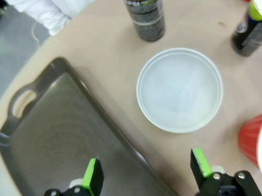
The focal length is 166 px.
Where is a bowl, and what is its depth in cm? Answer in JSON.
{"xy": [180, 90], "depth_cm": 24.6}
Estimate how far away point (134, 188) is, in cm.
23.4
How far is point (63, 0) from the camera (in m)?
0.344
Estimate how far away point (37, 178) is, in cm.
27.0
